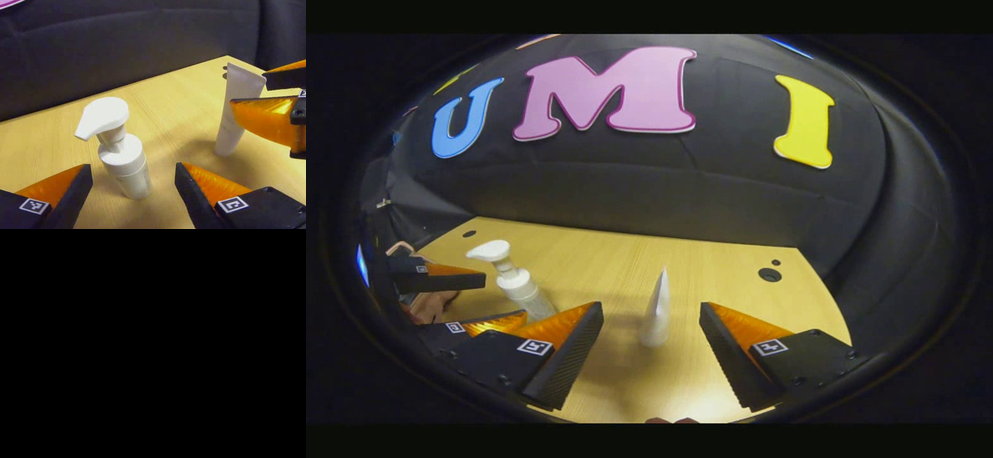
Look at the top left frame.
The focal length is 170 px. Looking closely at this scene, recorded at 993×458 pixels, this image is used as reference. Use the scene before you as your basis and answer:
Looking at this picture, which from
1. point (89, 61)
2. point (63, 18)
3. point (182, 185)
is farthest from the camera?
point (89, 61)

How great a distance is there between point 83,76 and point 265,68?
80.7 centimetres

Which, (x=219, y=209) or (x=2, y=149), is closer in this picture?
(x=219, y=209)

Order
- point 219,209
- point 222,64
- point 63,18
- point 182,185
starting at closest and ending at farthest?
point 219,209 → point 182,185 → point 63,18 → point 222,64

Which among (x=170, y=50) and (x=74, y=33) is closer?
(x=74, y=33)

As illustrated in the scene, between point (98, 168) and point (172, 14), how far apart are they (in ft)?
1.412

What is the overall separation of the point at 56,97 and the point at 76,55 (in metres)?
0.130

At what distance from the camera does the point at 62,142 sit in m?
0.359

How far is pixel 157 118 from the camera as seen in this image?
406 mm

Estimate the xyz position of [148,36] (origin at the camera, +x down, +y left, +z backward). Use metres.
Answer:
(-0.210, 0.008, -0.376)

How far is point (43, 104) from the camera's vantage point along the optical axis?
374 mm

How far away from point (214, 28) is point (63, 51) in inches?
17.39

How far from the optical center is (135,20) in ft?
1.089

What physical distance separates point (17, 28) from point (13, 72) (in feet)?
0.367

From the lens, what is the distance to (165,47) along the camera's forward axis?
1.382 ft

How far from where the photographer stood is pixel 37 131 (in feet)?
1.241

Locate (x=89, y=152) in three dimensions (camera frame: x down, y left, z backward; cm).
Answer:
(9.3, 12.9, -34.1)

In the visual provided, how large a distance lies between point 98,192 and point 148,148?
13.9cm

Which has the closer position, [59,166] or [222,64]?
[59,166]

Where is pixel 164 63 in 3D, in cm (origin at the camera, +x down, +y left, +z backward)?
(-15.8, -3.4, -46.2)

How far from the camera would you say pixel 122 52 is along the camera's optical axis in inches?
14.83

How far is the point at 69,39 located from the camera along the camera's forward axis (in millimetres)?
294

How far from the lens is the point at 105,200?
0.256 metres
